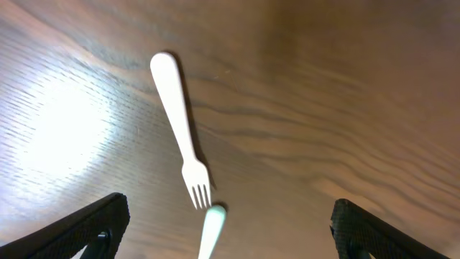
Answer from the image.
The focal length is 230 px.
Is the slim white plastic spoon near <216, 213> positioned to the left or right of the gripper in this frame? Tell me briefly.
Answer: Left.
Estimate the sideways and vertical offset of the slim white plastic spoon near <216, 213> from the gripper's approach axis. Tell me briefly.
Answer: You'd move 0.01 meters to the left and 0.13 meters down.
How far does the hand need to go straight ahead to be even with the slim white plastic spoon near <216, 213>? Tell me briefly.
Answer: Roughly 0.13 meters.
